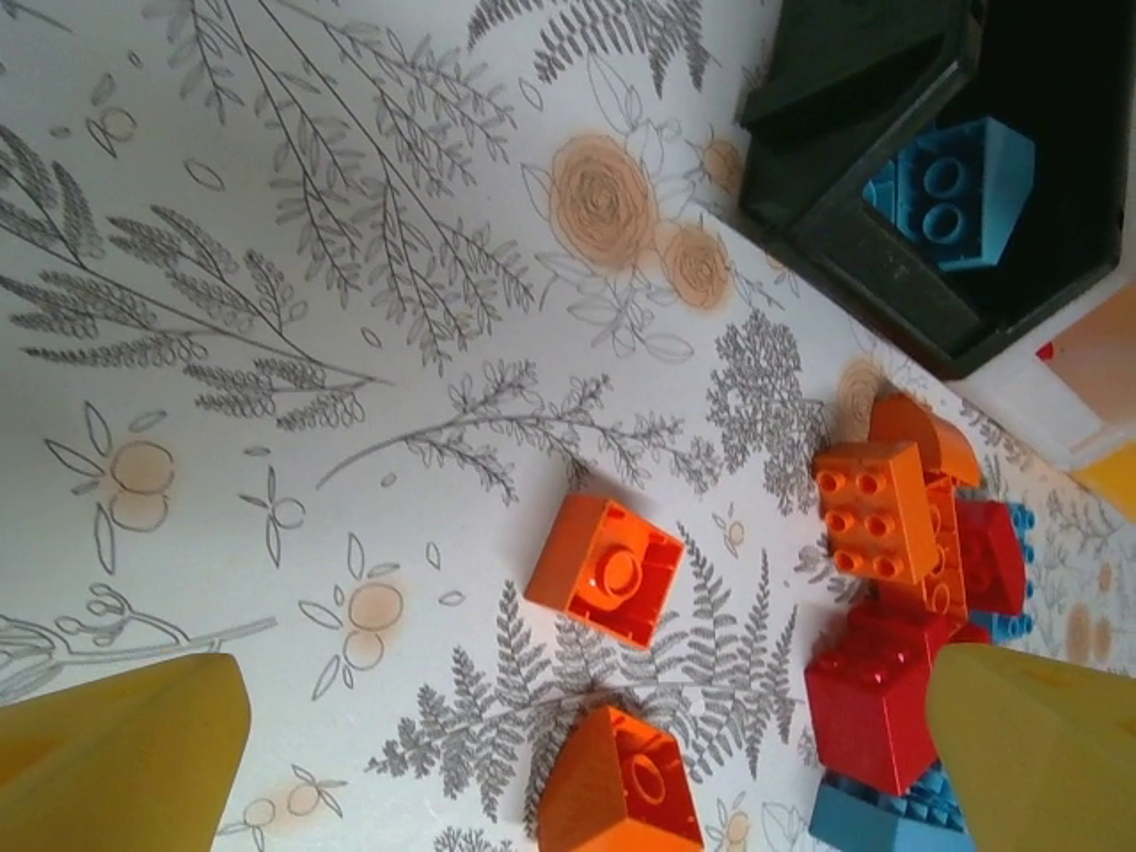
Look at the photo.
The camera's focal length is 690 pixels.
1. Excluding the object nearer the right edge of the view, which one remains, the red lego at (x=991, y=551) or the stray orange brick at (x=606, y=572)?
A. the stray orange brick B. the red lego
A
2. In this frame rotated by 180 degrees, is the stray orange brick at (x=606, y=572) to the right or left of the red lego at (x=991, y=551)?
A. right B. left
A
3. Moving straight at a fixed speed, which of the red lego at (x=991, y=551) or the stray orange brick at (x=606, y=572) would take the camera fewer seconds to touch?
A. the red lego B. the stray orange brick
B
